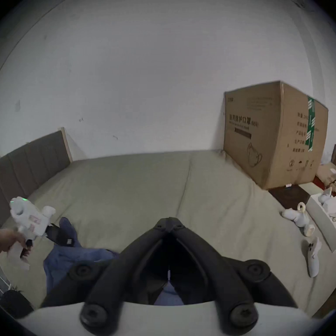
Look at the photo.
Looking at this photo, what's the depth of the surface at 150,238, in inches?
roughly 3 in
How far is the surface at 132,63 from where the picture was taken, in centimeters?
roughly 72 cm
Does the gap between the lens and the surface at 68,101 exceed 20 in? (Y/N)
Y
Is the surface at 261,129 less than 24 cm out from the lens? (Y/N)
N
